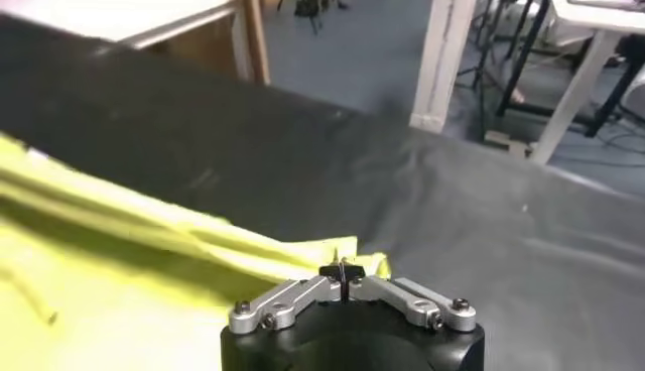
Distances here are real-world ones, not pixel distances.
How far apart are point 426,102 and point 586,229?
82.4 centimetres

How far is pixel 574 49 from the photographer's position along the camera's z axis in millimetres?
2717

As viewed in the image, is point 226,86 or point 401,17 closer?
point 226,86

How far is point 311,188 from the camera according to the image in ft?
1.316

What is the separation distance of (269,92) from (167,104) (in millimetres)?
166

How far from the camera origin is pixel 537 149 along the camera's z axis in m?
1.277

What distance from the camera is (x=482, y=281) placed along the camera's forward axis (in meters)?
0.313

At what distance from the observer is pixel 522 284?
31.1 centimetres

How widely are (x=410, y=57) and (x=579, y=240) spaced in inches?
105.17

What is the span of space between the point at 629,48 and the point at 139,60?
3.552 metres

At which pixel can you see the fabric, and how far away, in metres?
(112, 273), 0.307 metres

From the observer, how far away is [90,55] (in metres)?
0.673

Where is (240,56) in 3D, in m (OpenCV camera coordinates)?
(-0.321, -0.513, 1.268)

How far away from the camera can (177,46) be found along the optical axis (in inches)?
61.62

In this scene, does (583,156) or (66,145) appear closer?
(66,145)

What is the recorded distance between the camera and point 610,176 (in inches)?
64.93

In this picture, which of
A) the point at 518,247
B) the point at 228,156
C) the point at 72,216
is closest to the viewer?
the point at 72,216

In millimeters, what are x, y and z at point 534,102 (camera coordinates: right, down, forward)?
(1393, -587, 2178)
